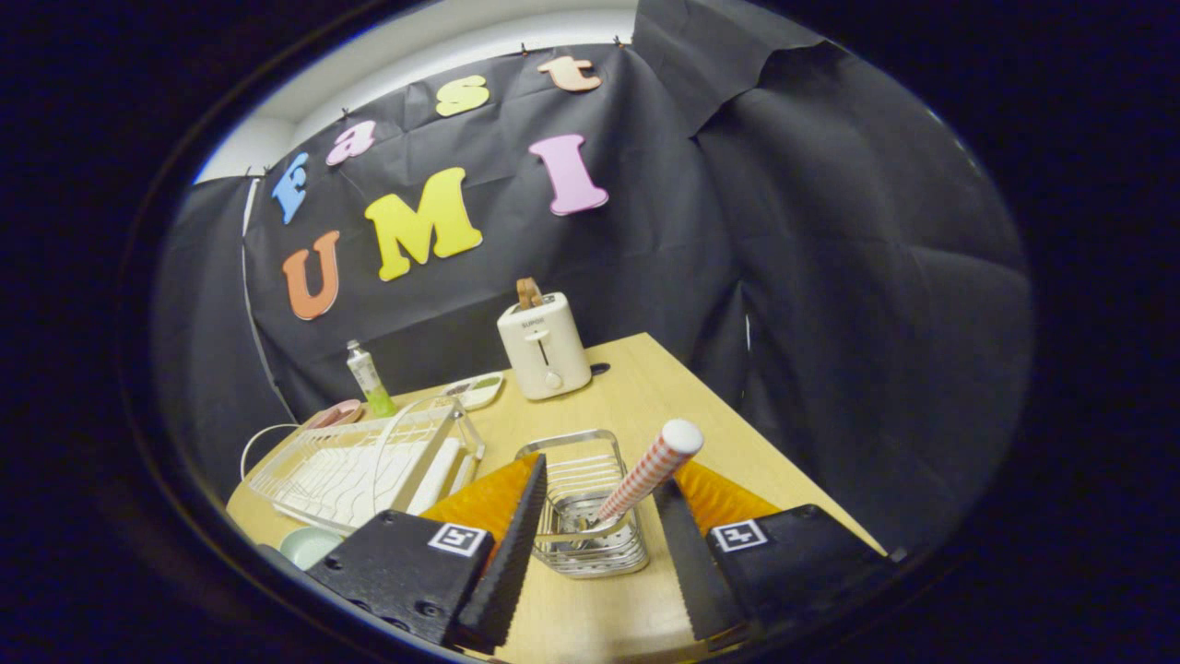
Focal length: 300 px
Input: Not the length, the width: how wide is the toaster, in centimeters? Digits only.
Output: 12.0
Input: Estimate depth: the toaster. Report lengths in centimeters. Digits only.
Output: 44.7
